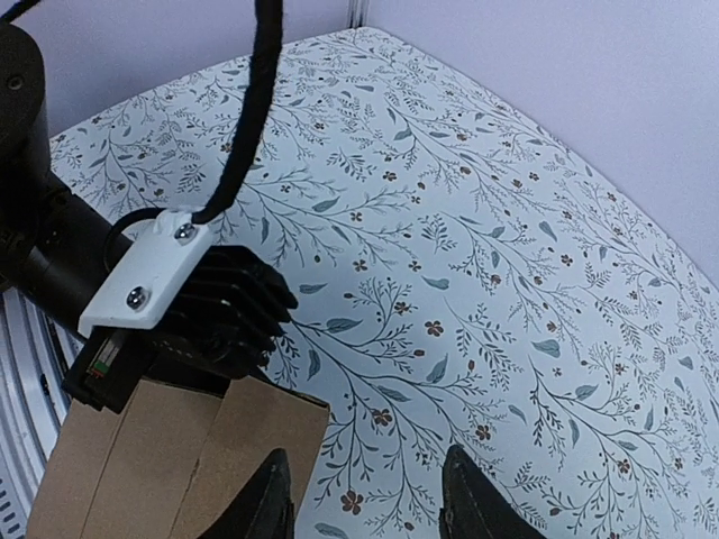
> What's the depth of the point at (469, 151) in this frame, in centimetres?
Its depth is about 50.1 cm.
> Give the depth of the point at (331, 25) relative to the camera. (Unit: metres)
Around 0.727 m.
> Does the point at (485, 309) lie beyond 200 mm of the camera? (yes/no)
Yes.
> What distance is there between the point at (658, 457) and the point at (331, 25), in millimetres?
The distance is about 935 mm.
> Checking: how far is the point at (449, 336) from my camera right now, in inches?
It's 13.4 in away.
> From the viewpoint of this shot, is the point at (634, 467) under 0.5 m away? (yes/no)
Yes.
